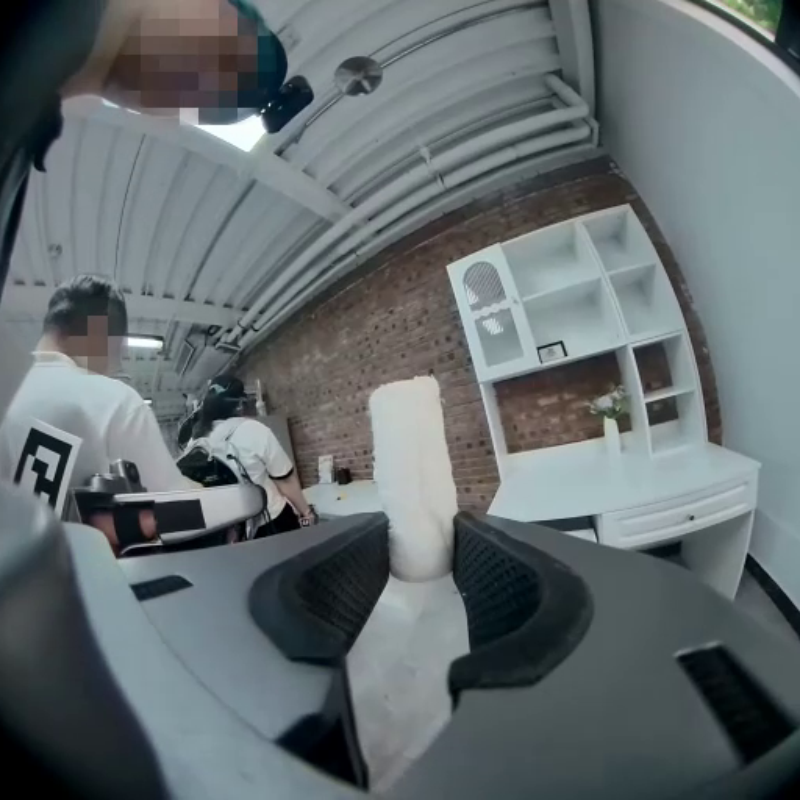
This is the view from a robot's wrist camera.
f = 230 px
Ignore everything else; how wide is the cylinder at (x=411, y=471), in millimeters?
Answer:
The cylinder at (x=411, y=471): about 36 mm.
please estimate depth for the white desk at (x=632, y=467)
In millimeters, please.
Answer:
The camera is 778 mm from the white desk at (x=632, y=467).
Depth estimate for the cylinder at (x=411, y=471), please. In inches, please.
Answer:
Estimated at 4.0 in.
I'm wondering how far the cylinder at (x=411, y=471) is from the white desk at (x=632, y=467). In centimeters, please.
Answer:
Straight line: 114.4 cm.
